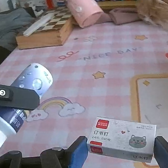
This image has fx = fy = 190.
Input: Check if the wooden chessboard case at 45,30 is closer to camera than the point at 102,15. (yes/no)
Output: Yes
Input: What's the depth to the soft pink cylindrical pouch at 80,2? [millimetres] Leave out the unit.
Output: 565
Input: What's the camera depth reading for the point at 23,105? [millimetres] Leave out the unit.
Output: 138
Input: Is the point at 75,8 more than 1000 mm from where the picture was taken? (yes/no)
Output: No
